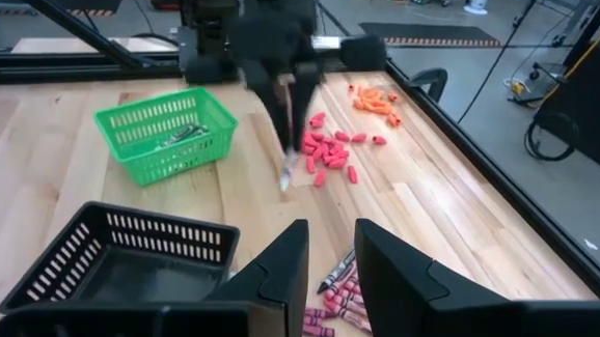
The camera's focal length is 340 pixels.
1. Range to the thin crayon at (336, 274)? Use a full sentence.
From the lens, the thin crayon at (336, 274) is about 35.4 cm away.
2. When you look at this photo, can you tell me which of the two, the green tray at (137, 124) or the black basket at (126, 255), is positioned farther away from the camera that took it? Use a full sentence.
From the camera's viewpoint, the farther of the green tray at (137, 124) and the black basket at (126, 255) is the green tray.
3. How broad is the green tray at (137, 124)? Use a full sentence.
The physical width of the green tray at (137, 124) comes out to 16.3 cm.
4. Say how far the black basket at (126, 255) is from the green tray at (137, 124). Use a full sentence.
As the crow flies, the black basket at (126, 255) to the green tray at (137, 124) is 19.8 cm.
